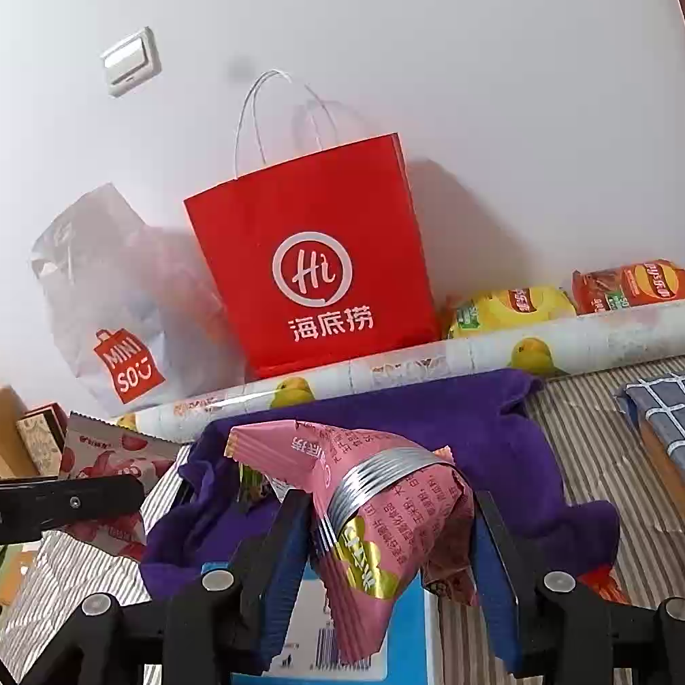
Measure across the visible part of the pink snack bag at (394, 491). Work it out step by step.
Real size ≈ 4.1 cm
Edge pixels: (312, 538), (451, 460)
Size in pixels = √((451 - 312)² + (538 - 460)²) = 159 px
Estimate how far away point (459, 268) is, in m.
0.542
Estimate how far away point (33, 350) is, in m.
0.624
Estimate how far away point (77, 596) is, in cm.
30.8
